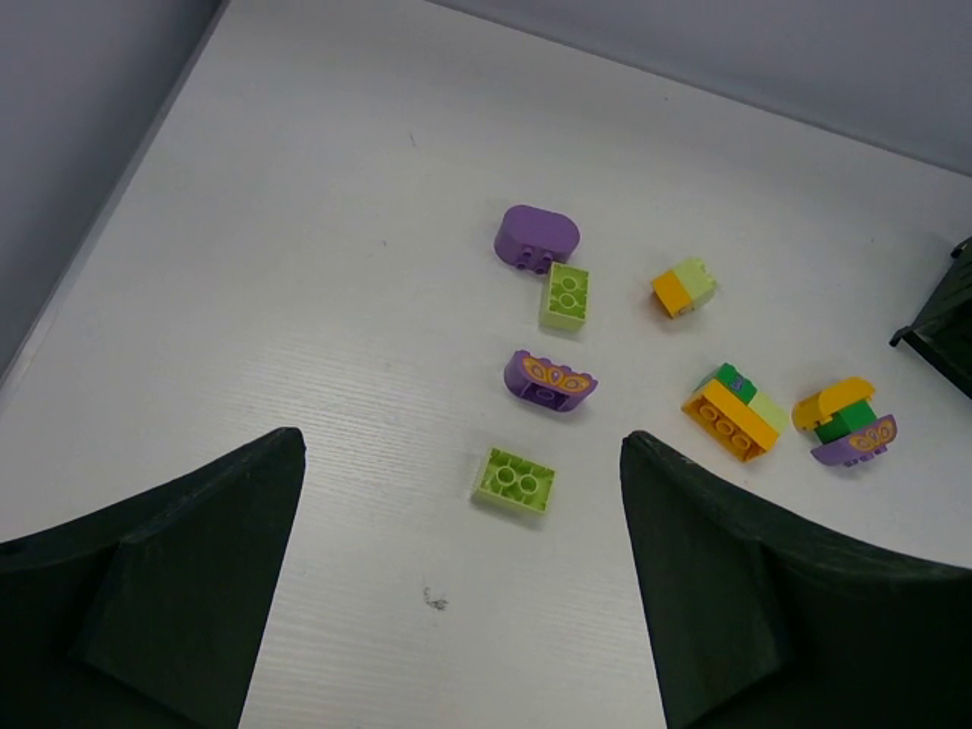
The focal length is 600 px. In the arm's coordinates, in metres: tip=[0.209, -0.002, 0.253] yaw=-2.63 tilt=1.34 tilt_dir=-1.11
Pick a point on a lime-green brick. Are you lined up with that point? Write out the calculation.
Lime-green brick: at (565, 292)
Where the gripper would land if lowered vertically: (382, 571)
Offset right in the picture ≈ 0.122 m
Offset up in the picture ≈ 0.208 m
Picture right, in the arm's axes = (cos(yaw), sin(yaw)) = (cos(-2.63), sin(-2.63)) = (-0.872, -0.490)
Picture up, in the arm's axes = (-sin(yaw), cos(yaw)) = (0.490, -0.872)
Move = offset right × picture right + offset up × picture up = 0.122 × (-0.872, -0.490) + 0.208 × (0.490, -0.872) = (-0.004, -0.241) m
Target = tip + move = (0.209, -0.002) + (-0.004, -0.241) = (0.205, -0.243) m
Distance to move = √((-0.004)² + (-0.241)²) = 0.241 m
Lined up (within 0.02 m)? 0.241 ≥ 0.02, so no
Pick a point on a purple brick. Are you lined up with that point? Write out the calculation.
Purple brick: at (535, 236)
Where the gripper would land if lowered vertically: (382, 571)
Offset right in the picture ≈ 0.095 m
Offset up in the picture ≈ 0.247 m
Picture right, in the arm's axes = (cos(yaw), sin(yaw)) = (cos(-2.63), sin(-2.63)) = (-0.872, -0.490)
Picture up, in the arm's axes = (-sin(yaw), cos(yaw)) = (0.490, -0.872)
Move = offset right × picture right + offset up × picture up = 0.095 × (-0.872, -0.490) + 0.247 × (0.490, -0.872) = (0.038, -0.262) m
Target = tip + move = (0.209, -0.002) + (0.038, -0.262) = (0.247, -0.264) m
Distance to move = √(0.038² + (-0.262)²) = 0.265 m
Lined up (within 0.02 m)? 0.265 ≥ 0.02, so no
